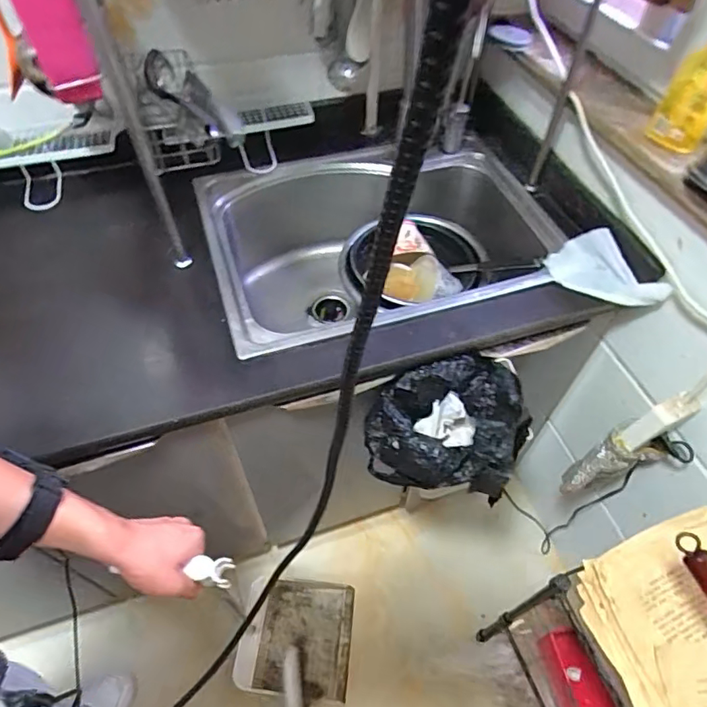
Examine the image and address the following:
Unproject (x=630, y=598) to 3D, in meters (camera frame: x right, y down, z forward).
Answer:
(0.405, 0.358, 0.748)

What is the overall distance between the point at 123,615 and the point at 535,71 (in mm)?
1468

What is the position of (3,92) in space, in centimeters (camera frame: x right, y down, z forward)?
(-58.4, -43.5, 85.5)

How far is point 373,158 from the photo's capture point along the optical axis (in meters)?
1.05

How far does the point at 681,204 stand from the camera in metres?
0.72

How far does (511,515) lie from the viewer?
135.2cm

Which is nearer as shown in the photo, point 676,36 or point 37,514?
point 37,514

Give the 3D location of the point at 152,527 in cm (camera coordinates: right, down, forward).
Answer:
(-20.2, 17.5, 51.5)

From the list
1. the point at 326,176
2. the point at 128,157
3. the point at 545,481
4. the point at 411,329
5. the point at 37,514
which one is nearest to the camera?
the point at 37,514

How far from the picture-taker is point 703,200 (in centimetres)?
68.9

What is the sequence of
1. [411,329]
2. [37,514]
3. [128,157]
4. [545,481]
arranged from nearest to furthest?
[37,514]
[411,329]
[128,157]
[545,481]

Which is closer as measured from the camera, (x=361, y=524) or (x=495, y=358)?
(x=495, y=358)

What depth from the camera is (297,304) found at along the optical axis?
1.08 meters

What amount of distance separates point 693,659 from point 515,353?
1.560 ft

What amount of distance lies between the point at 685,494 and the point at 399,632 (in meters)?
0.69

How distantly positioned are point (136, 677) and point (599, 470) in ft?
3.53

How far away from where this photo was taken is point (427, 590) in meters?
1.25

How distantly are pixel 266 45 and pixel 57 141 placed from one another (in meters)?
0.43

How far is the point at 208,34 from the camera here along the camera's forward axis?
944mm

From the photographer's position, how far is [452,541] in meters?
1.34

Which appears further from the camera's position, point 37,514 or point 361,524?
point 361,524

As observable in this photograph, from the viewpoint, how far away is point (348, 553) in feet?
4.24

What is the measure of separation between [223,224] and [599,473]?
808 mm
